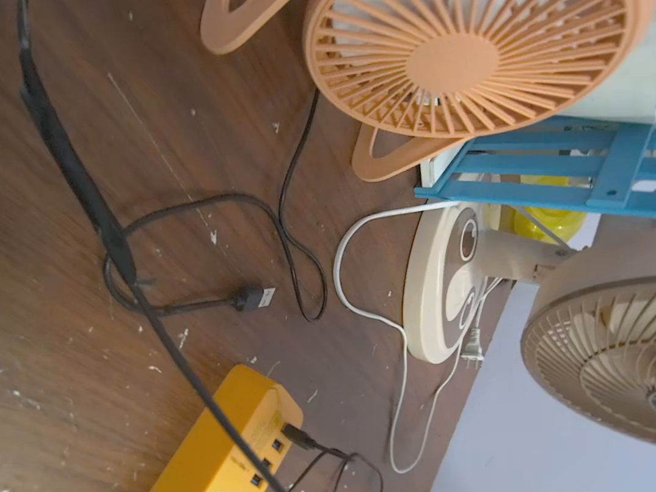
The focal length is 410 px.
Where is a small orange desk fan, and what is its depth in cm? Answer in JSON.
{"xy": [480, 8], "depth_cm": 15.3}
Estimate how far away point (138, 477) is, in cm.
22.0
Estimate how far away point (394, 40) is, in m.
0.175
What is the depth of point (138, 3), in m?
0.168
